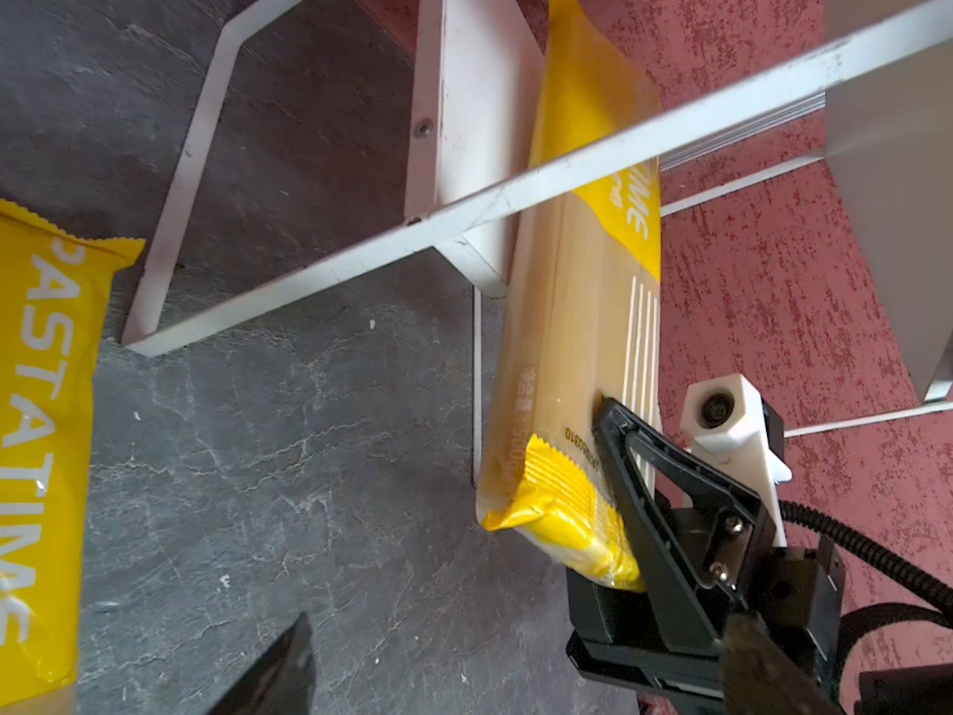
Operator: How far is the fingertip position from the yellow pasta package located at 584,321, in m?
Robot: 0.118 m
